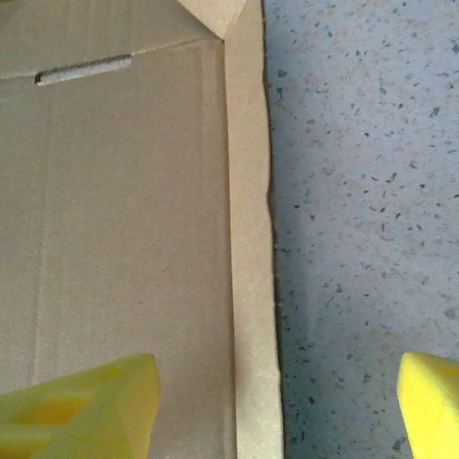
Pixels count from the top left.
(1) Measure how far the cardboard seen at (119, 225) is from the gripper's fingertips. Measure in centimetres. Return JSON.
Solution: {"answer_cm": 12.0}
